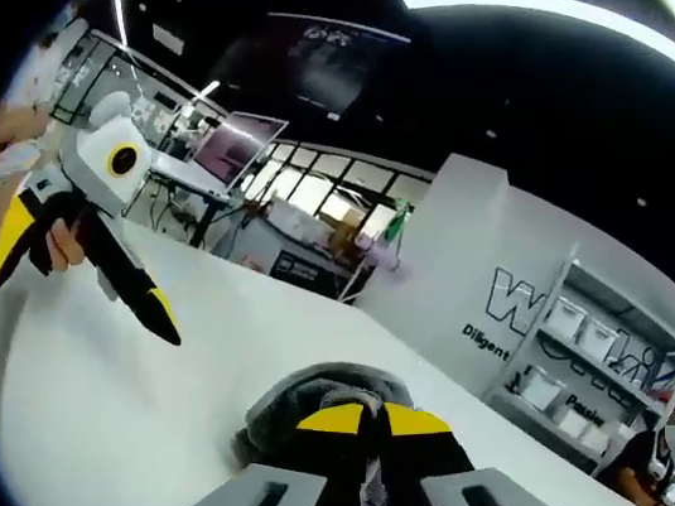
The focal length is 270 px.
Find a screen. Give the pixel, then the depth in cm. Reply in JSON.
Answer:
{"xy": [242, 138], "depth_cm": 69.3}

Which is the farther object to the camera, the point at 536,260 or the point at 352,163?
the point at 352,163

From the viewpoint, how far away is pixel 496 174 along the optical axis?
98.39 inches

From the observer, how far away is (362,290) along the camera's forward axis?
2.90 meters

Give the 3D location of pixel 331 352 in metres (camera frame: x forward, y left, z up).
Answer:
(0.483, 0.014, -0.188)

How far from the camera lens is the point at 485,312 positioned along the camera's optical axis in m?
2.22

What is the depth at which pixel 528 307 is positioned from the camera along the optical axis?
2.00 meters

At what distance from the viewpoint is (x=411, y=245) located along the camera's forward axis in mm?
2775

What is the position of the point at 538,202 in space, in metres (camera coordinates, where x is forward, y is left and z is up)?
(2.203, -2.068, 0.603)

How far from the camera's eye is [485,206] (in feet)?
8.17

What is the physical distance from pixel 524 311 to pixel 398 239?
4.637ft

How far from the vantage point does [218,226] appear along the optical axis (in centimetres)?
292.6

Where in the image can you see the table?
(88, 409)

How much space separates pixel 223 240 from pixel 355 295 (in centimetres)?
158.2

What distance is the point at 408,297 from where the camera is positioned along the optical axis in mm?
2629

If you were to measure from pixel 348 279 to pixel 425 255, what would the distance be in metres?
0.85

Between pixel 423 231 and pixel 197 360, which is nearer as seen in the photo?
pixel 197 360

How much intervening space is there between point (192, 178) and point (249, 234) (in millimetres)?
2008

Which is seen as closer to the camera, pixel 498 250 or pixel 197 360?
pixel 197 360
